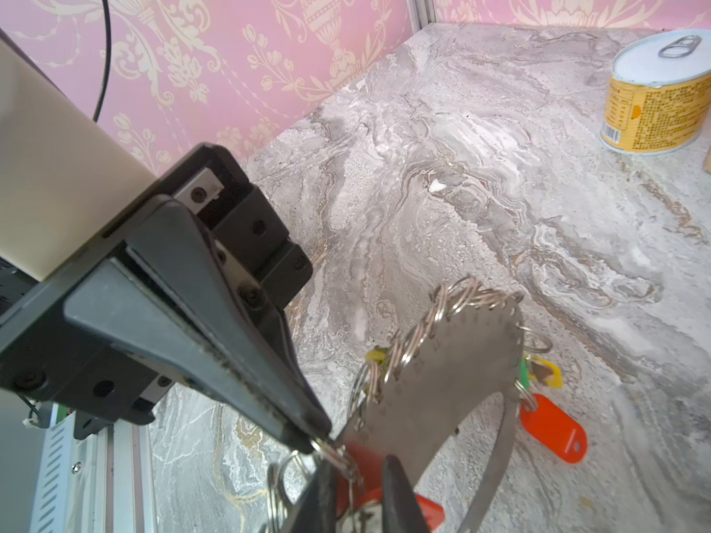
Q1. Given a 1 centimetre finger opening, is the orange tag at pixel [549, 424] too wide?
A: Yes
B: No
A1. A: Yes

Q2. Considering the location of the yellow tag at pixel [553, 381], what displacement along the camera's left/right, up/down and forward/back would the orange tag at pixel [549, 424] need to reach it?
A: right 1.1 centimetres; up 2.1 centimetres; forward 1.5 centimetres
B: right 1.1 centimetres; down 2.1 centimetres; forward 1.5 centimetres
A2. A: right 1.1 centimetres; up 2.1 centimetres; forward 1.5 centimetres

